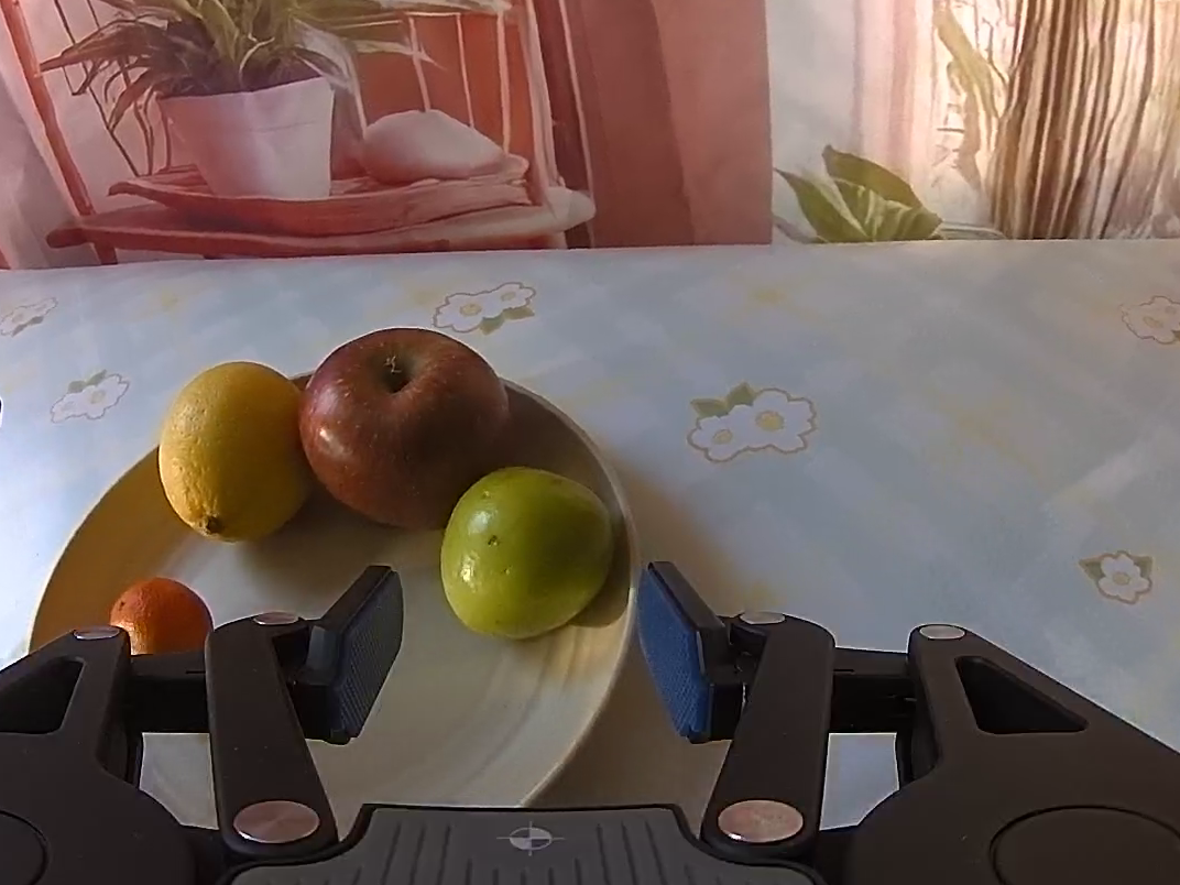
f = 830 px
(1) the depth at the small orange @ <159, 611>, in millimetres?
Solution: 200
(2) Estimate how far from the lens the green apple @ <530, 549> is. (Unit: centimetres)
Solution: 22
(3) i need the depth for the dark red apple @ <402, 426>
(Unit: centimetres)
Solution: 24
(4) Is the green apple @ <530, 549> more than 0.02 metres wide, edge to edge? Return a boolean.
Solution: True
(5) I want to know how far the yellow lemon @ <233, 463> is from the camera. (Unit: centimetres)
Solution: 26
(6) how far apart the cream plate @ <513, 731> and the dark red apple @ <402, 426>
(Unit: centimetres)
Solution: 9
